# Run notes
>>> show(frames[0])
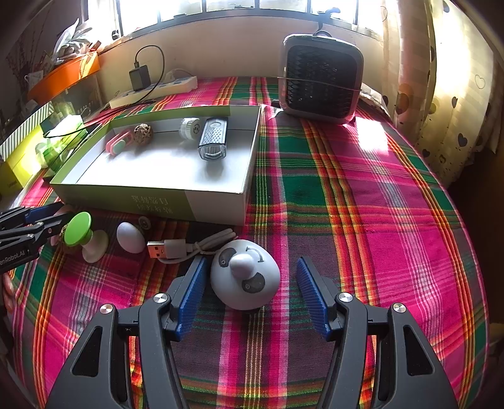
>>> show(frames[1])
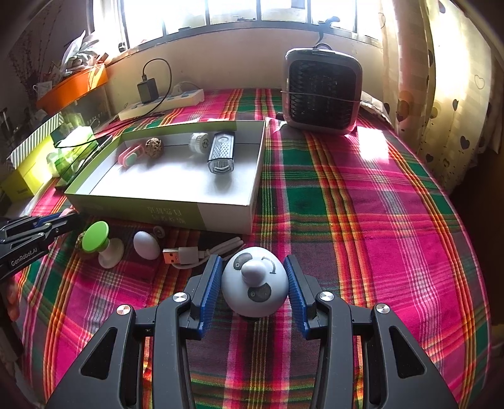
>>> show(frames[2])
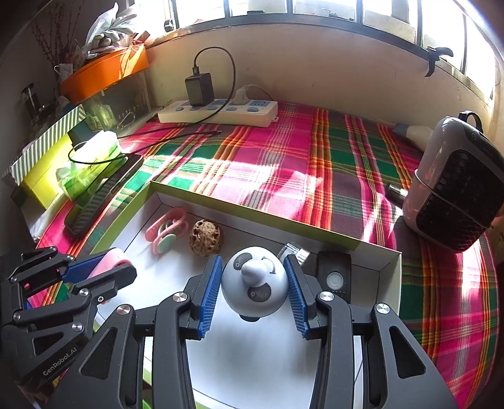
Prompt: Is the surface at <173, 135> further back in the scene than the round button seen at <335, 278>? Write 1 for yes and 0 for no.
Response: 1

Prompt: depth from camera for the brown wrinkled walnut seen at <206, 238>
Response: Looks like 5.7 inches.

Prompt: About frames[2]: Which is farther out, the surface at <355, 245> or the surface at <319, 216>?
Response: The farther one is the surface at <319, 216>.

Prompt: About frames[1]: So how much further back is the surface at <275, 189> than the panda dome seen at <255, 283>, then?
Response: 3.7 inches more distance.

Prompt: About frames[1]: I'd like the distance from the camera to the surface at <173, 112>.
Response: It's roughly 14.9 inches from the lens.

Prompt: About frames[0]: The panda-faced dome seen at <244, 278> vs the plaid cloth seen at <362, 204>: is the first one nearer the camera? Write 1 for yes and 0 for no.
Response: 1

